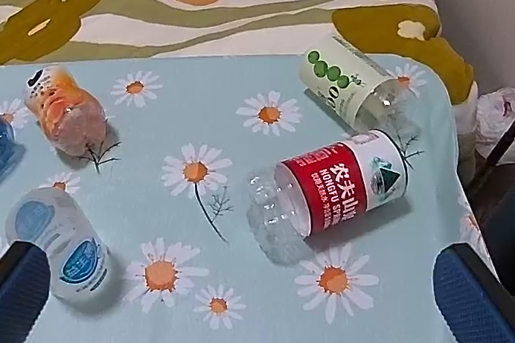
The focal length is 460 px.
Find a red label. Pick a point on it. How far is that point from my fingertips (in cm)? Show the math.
Where the fingertips would meet: at (242, 243), depth ≈ 12.9 cm
Red label: at (330, 176), depth ≈ 33.0 cm
Ahead = object depth - fingertip depth = 33.0 - 12.9 = 20.1 cm
Right of the fingertips ≈ 6.6 cm
Down from the fingertips ≈ 0.7 cm
Straight-line distance = √(ahead² + right² + down²) = √(20.1² + 6.6² + 0.7²) = 21.2 cm
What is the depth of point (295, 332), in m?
0.306
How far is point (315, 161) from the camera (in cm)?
34.0
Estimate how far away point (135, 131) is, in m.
0.443
